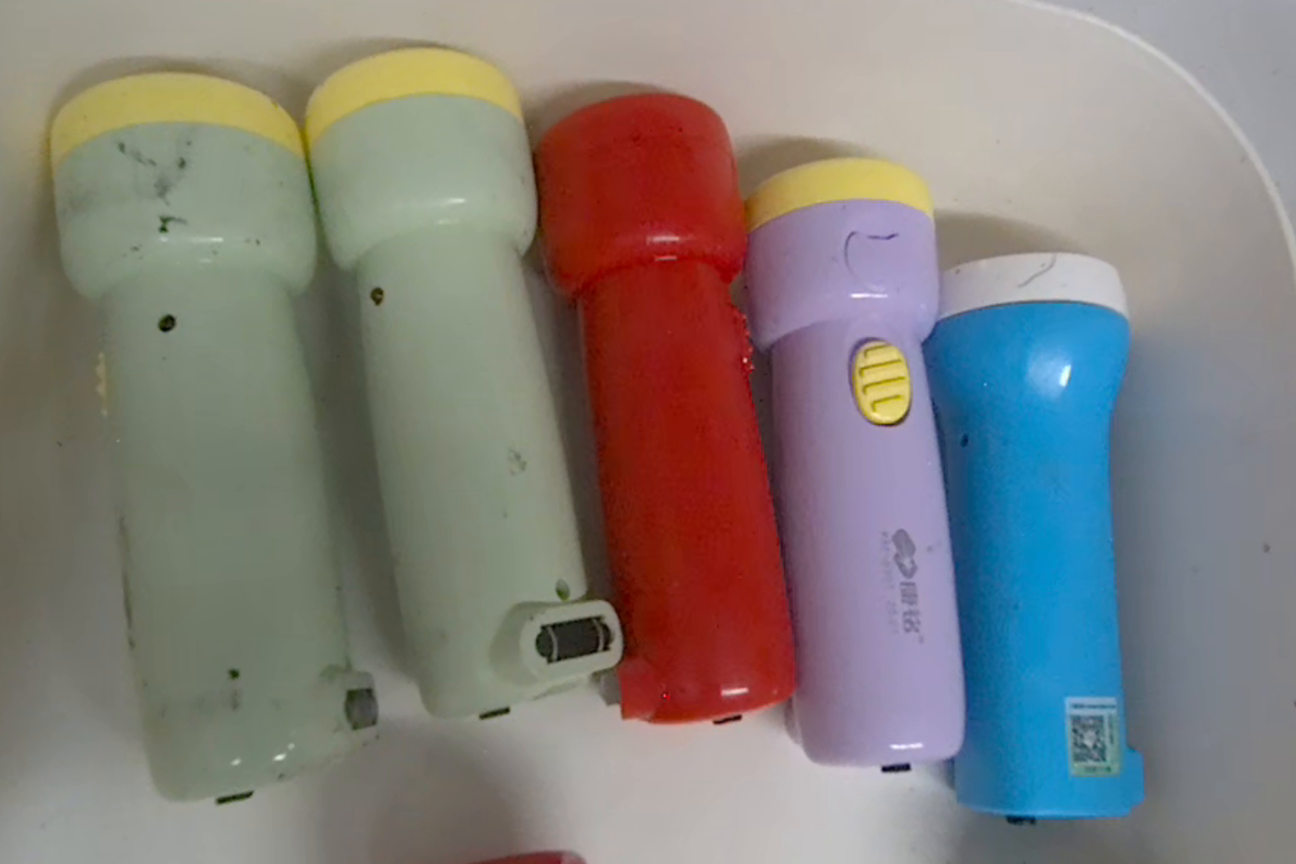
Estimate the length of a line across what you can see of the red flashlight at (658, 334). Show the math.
True size: about 12.0 cm
Opposite edges: (624, 96), (713, 718)
Apparent size = sqrt((713 - 624)^2 + (718 - 96)^2) = 628 px
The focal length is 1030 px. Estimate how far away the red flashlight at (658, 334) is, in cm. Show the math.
Distance from the camera = focal length * true size / apparent size = 1030 * 12.0 / 628 = 19.7 cm
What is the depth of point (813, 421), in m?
0.216
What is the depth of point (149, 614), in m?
0.174
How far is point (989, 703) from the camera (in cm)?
22.1
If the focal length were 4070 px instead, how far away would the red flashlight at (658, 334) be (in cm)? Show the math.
Distance from the camera = focal length * true size / apparent size = 4070 * 12.0 / 628 = 77.8 cm
